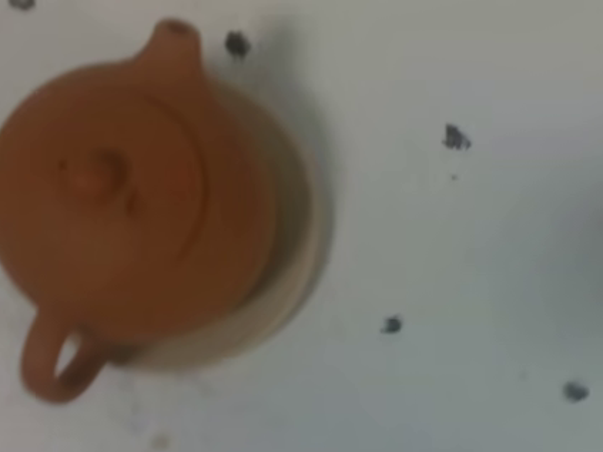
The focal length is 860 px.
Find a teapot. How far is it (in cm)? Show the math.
Location: (123, 200)
Edges: (45, 85), (179, 333)
Size in pixels = √((179 - 45)² + (333 - 85)²) = 282 px
Physical size ≈ 8.2 cm
Depth = focal length · physical size / size in pixels = 860 · 8.2 / 282 = 25.0 cm
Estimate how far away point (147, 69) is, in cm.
25.5
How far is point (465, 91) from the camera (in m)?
0.314
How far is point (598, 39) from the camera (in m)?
0.314
